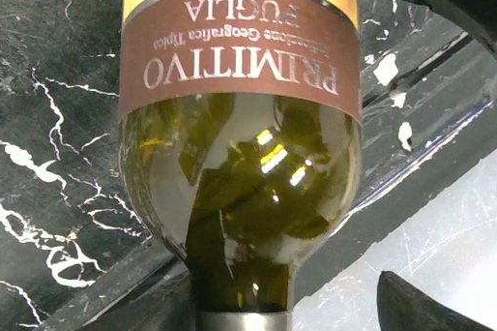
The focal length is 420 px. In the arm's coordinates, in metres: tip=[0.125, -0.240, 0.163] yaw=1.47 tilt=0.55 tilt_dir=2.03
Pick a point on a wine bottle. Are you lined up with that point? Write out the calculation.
Wine bottle: at (240, 85)
Going straight down, the gripper lands at: (182, 136)
Error right in the picture ≈ -0.016 m (as if seen from straight overhead; perspective puts the point's pixel right of the landing spot)
Error up in the picture ≈ 0.070 m
Picture right, in the arm's axes = (cos(yaw), sin(yaw)) = (cos(1.47), sin(1.47)) = (0.101, 0.995)
Picture up, in the arm's axes = (-sin(yaw), cos(yaw)) = (-0.995, 0.101)
Move = error right × picture right + error up × picture up = -0.016 × (0.101, 0.995) + 0.070 × (-0.995, 0.101) = (-0.071, -0.009) m
Goal = tip + move = (0.125, -0.240) + (-0.071, -0.009) = (0.054, -0.249) m
Distance to move = √((-0.071)² + (-0.009)²) = 0.072 m
Lined up (within 0.02 m)? 0.072 ≥ 0.02, so no
